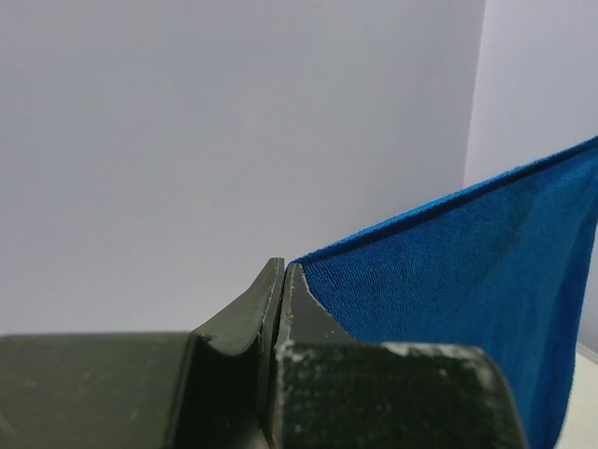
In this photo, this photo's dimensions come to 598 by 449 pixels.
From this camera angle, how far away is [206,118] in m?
0.60

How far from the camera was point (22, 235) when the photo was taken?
1.784 ft

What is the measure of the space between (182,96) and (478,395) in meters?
0.62

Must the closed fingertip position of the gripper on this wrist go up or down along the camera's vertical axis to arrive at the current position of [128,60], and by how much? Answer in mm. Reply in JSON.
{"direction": "up", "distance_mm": 256}

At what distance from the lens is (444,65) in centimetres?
80.1

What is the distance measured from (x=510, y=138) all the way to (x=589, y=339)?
0.49 m

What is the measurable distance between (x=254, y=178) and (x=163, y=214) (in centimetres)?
17.6

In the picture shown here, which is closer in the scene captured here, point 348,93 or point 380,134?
point 348,93

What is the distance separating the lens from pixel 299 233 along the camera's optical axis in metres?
0.80

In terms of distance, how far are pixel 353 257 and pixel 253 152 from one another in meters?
0.54

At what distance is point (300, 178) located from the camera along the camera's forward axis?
0.74 metres

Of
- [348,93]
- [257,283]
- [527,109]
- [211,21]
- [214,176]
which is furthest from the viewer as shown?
[527,109]

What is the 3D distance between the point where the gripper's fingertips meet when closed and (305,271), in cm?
0.9

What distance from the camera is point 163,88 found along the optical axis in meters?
0.55

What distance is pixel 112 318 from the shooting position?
0.67 meters

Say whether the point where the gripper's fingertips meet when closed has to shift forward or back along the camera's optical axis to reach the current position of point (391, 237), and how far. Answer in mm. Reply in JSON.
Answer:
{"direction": "forward", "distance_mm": 26}

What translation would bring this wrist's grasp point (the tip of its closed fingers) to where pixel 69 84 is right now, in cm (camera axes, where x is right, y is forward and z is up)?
(-30.6, 34.7, 21.4)

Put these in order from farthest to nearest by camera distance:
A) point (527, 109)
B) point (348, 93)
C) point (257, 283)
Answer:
point (527, 109), point (348, 93), point (257, 283)

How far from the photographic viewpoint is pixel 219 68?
58.0cm

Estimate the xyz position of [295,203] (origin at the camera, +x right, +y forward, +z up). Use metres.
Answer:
(-0.003, 0.761, 0.052)

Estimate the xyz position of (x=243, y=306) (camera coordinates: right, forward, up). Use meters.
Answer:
(-0.014, 0.095, -0.020)

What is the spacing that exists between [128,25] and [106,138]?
161 millimetres

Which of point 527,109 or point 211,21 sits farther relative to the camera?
point 527,109

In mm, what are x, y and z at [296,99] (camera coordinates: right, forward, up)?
(-1, 666, 234)

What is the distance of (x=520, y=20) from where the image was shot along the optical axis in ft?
2.41

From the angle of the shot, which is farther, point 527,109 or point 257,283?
point 527,109

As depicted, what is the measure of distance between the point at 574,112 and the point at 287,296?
0.85m
